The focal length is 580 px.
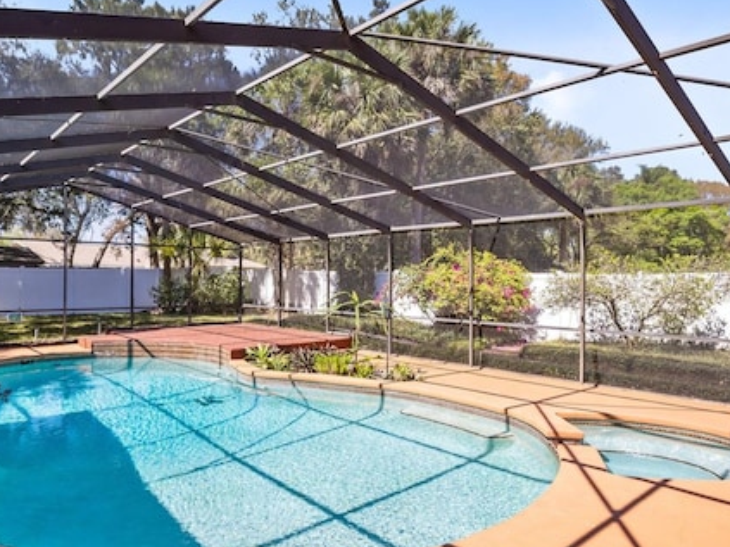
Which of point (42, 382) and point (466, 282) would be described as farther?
point (466, 282)

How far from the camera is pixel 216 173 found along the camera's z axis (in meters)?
10.8

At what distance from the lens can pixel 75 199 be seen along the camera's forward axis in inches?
889

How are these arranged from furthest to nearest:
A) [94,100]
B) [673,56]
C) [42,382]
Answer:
1. [42,382]
2. [94,100]
3. [673,56]

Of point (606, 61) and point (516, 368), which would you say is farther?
point (516, 368)

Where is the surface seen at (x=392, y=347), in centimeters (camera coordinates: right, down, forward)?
(55, 157, 1236)

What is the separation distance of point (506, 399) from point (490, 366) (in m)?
2.83

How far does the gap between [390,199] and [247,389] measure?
4183 mm

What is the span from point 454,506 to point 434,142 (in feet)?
18.9

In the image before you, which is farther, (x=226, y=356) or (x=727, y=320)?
(x=226, y=356)

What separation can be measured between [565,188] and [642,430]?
14.7 feet

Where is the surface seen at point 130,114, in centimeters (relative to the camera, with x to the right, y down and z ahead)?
(-309, -209, 732)

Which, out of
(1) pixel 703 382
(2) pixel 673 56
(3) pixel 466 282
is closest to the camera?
(2) pixel 673 56

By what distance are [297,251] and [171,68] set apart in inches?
656

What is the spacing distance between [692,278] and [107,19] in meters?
9.27

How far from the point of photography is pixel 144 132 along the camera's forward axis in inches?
331

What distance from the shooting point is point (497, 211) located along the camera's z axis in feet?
32.1

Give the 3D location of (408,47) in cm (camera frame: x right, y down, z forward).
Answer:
(72, -396, 1028)

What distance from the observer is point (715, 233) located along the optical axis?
74.8ft

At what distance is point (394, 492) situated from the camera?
5228 millimetres

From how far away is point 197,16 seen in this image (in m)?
4.74

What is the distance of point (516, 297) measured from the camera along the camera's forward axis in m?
11.8

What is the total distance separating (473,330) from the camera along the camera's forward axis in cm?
1087
